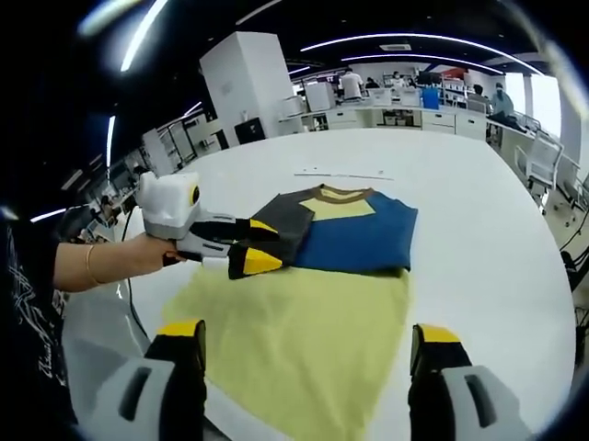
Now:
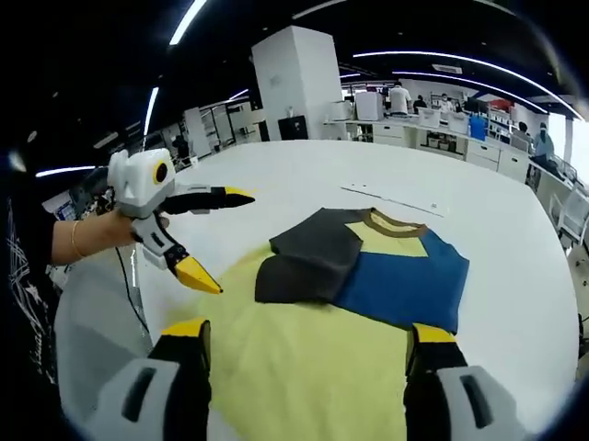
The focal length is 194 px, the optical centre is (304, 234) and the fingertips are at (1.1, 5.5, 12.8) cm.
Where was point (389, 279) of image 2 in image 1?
[341, 237]
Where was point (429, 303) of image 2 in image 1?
[380, 249]
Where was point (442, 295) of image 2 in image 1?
[392, 240]
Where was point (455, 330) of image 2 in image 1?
[408, 266]
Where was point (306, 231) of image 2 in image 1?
[264, 215]
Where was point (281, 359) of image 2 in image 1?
[258, 321]
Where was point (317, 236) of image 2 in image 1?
[274, 217]
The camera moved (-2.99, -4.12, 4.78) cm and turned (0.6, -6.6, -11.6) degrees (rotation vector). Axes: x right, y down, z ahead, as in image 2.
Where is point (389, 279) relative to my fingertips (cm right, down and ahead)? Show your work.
Same point in image 1: (341, 237)
Lens distortion: too large to triangulate
Depth by eye ≈ 25.5 cm
Right of the camera ≈ 12.3 cm
Down from the camera ≈ 6.5 cm
From the fingertips = (right, down, depth) - fingertips = (12.3, 6.5, 25.5) - (1.1, 5.5, 12.8) = (11.2, 1.0, 12.7) cm
Is that point where the fingertips would close? no
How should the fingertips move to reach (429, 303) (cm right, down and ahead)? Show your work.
Same point in image 1: (380, 249)
Lens distortion: too large to triangulate
Depth by eye ≈ 20.4 cm
Right of the camera ≈ 16.3 cm
Down from the camera ≈ 9.0 cm
From the fingertips = (right, down, depth) - fingertips = (16.3, 9.0, 20.4) - (1.1, 5.5, 12.8) = (15.2, 3.5, 7.6) cm
Is that point where the fingertips would close? no
